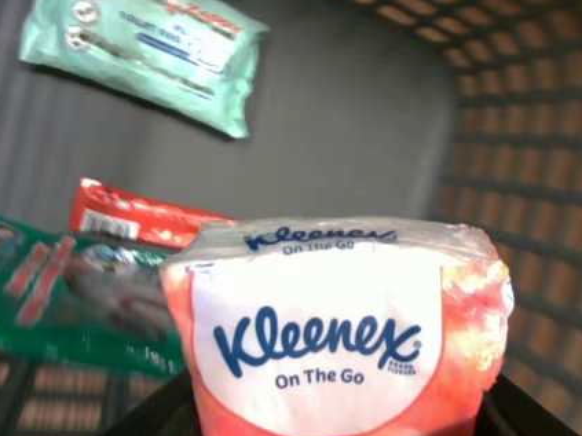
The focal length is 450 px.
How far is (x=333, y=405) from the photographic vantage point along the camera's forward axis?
0.063m

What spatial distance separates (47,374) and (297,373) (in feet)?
0.516

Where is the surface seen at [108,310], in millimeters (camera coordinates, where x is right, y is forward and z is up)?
(-84, 219, -43)

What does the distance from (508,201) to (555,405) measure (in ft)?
0.432

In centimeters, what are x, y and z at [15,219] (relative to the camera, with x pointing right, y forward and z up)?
(-16.2, 28.6, -0.1)

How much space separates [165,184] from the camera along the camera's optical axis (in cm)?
30.7

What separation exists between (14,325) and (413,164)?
11.11 inches

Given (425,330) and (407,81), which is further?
(407,81)

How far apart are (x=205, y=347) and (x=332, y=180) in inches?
11.18

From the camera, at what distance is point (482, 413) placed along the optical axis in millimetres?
71

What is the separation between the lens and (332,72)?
326mm

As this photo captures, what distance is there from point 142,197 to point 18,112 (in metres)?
0.082

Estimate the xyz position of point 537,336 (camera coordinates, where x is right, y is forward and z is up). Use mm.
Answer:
(150, 255, -72)

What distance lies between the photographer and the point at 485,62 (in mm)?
312

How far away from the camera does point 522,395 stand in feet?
0.222

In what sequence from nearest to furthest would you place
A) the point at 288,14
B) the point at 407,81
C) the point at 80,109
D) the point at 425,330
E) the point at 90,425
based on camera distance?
the point at 425,330 → the point at 90,425 → the point at 80,109 → the point at 288,14 → the point at 407,81

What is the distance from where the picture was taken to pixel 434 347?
59mm

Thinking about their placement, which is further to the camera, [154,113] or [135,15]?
[154,113]

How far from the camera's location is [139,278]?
10.26 inches

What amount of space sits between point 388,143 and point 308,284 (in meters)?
0.308

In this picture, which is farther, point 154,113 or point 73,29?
point 154,113

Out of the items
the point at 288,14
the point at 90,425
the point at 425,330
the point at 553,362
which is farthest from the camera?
the point at 288,14

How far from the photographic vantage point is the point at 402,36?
32.8 cm
